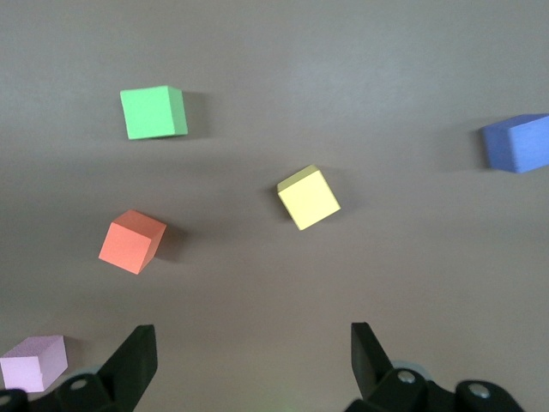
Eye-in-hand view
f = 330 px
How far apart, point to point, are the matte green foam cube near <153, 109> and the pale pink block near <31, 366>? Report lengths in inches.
17.3 inches

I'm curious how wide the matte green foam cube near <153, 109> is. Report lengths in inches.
2.9 inches

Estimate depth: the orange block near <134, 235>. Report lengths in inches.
17.5 inches

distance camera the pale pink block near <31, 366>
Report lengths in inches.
19.9 inches

